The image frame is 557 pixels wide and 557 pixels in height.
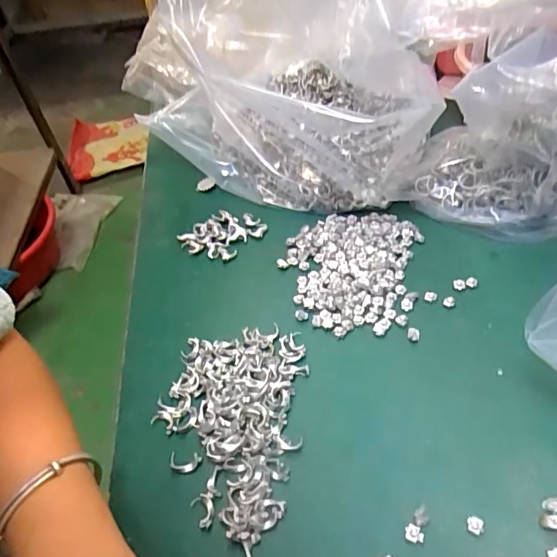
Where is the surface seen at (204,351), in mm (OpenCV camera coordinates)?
(-57, 56, 388)

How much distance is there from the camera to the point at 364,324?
395 mm

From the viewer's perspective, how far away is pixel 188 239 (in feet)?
1.565

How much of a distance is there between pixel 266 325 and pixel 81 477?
17.0 cm

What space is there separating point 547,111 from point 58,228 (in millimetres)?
1595

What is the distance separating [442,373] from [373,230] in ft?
0.513

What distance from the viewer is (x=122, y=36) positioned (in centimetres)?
231.2

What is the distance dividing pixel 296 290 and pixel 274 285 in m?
0.021

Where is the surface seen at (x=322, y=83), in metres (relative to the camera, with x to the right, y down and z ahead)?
(0.050, -0.223, 0.563)

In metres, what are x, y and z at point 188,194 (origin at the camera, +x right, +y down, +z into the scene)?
(-0.098, -0.092, 0.543)

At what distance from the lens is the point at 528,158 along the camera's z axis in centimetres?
41.9

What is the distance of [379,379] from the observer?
1.196ft

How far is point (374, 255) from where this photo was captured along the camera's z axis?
44.1 cm

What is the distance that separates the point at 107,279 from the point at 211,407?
1252mm

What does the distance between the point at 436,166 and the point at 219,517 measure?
0.355 metres

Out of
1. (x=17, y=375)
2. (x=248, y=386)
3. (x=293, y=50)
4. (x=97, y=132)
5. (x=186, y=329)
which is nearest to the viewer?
(x=17, y=375)

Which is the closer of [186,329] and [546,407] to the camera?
[546,407]

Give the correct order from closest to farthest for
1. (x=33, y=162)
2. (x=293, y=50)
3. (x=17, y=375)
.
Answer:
(x=17, y=375)
(x=293, y=50)
(x=33, y=162)

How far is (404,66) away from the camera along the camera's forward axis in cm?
43.9

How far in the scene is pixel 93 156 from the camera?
197.8 cm

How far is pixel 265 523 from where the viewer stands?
0.984 ft

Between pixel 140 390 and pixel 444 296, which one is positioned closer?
pixel 140 390
